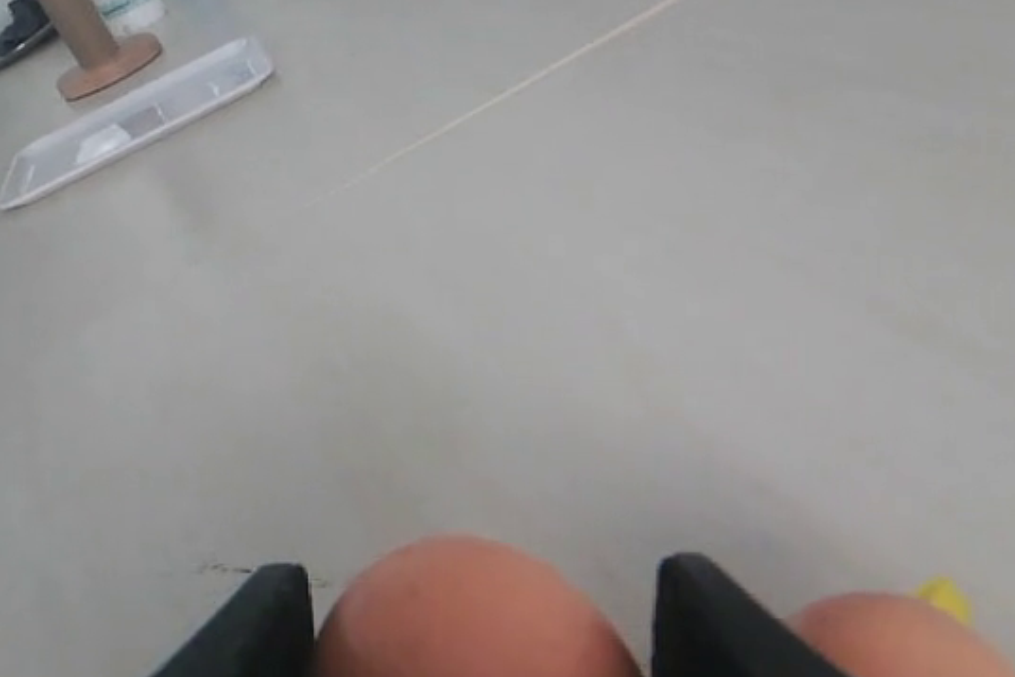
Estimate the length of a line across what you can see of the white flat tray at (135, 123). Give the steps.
Actual size ≈ 26.3 cm
Opposite edges: (0, 188), (267, 54)
Size in the image = √((267 - 0)² + (188 - 54)²) = 299 px
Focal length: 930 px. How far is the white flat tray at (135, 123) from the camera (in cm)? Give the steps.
Distance from the camera = focal length × actual size / size in the image = 930 × 26.3 / 299 = 81.8 cm
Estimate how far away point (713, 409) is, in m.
0.284
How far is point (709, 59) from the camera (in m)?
0.485
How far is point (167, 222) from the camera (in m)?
0.605
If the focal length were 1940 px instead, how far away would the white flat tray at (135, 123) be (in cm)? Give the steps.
Distance from the camera = focal length × actual size / size in the image = 1940 × 26.3 / 299 = 170.6 cm
